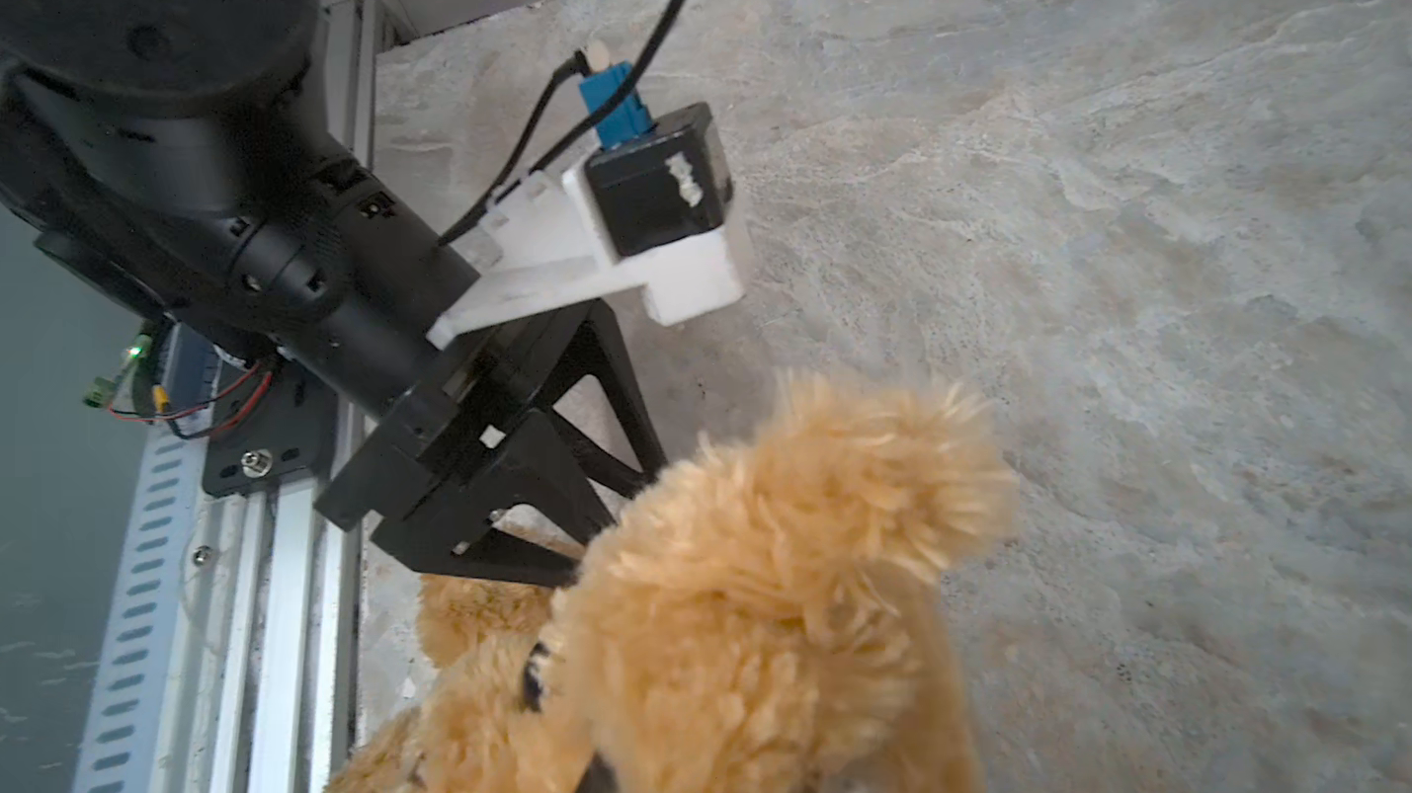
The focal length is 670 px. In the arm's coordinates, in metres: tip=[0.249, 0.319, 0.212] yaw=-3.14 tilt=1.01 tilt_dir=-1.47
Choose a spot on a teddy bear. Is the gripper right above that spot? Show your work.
Teddy bear: at (737, 657)
Going straight down, the gripper lands at: (684, 770)
Error right in the picture ≈ 0.010 m
Error up in the picture ≈ 0.010 m
Picture right, in the arm's axes = (cos(yaw), sin(yaw)) = (cos(-3.14), sin(-3.14)) = (-1.000, -0.002)
Picture up, in the arm's axes = (-sin(yaw), cos(yaw)) = (0.002, -1.000)
Move = error right × picture right + error up × picture up = 0.010 × (-1.000, -0.002) + 0.010 × (0.002, -1.000) = (-0.010, -0.010) m
Target = tip + move = (0.249, 0.319) + (-0.010, -0.010) = (0.239, 0.309) m
Distance to move = √((-0.010)² + (-0.010)²) = 0.014 m
Lined up (within 0.02 m)? 0.014 < 0.02, so yes
